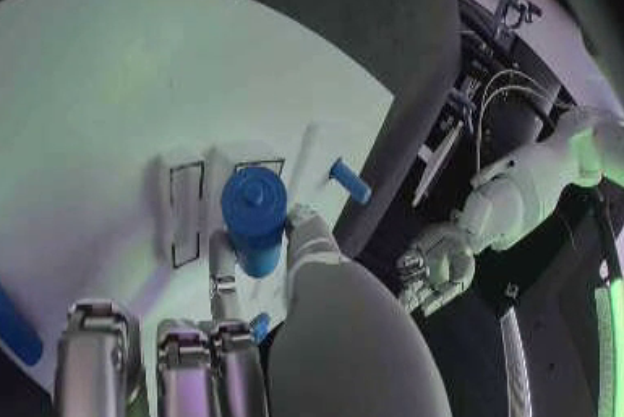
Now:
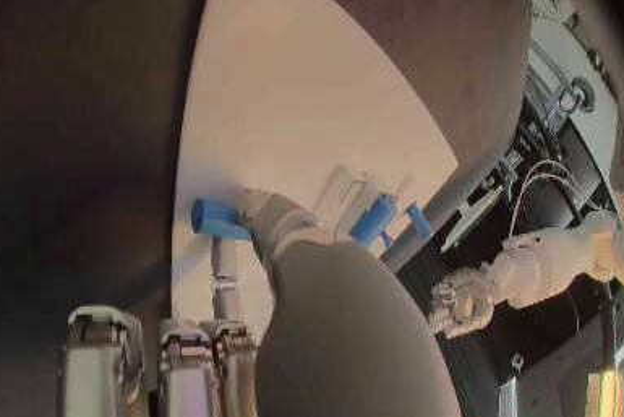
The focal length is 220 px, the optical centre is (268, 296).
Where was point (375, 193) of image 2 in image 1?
[232, 174]
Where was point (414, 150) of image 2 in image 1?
[301, 88]
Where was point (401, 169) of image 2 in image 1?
[290, 123]
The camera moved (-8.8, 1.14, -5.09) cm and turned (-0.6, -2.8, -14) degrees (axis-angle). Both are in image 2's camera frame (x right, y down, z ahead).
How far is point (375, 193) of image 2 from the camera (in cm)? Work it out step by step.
Match in image 1: (232, 174)
Lens distortion: too large to triangulate
Depth by eye ≈ 16.1 cm
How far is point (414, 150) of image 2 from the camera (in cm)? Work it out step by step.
Match in image 1: (301, 88)
Lens distortion: too large to triangulate
Depth by eye ≈ 16.8 cm
